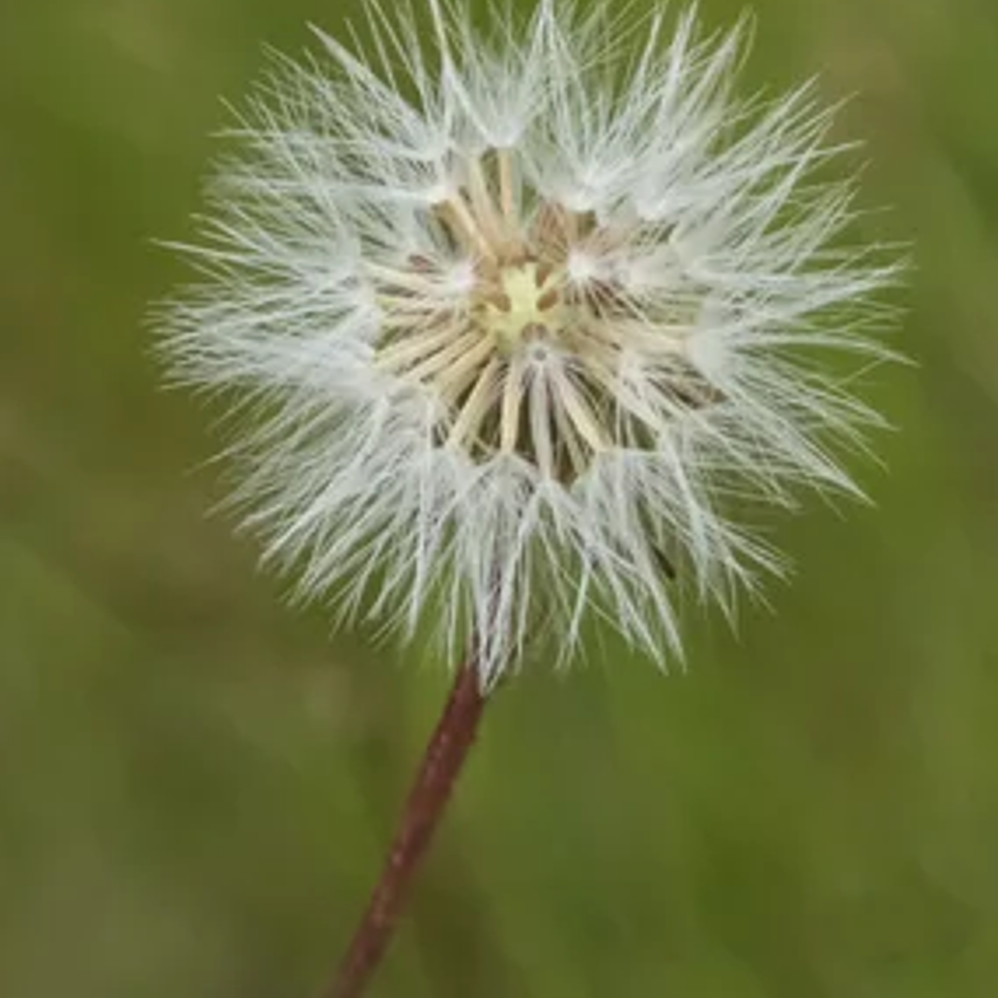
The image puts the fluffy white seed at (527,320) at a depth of 155 mm.
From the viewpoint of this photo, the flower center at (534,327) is 155 mm away.
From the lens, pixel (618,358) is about 156 mm away.
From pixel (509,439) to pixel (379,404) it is 7 mm.
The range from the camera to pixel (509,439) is 155 mm.
